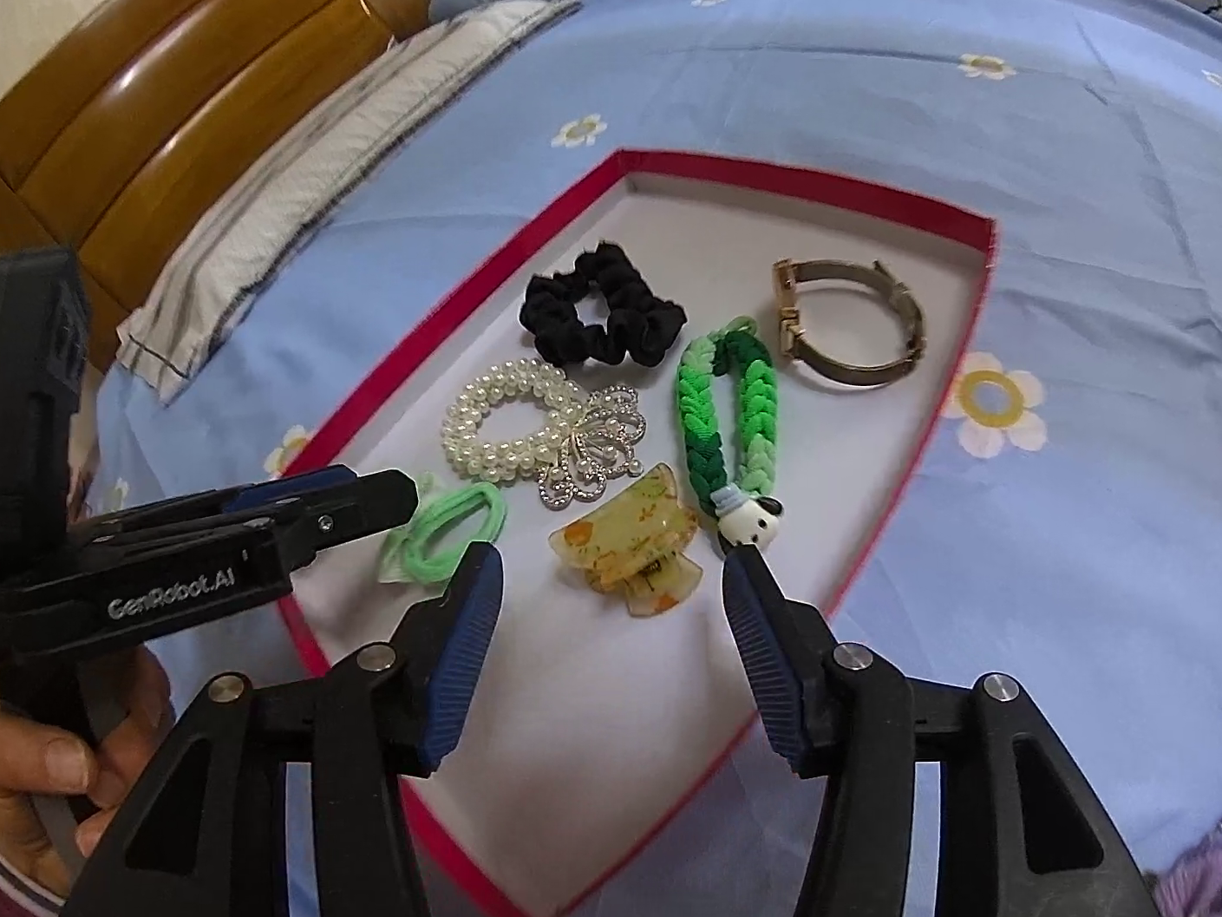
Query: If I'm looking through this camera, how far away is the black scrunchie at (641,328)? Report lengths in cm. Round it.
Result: 20 cm
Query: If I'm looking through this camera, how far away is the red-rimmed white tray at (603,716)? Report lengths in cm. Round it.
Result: 14 cm
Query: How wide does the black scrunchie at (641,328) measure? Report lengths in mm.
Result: 53 mm
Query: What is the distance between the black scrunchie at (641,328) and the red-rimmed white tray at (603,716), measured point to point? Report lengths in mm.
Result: 136 mm
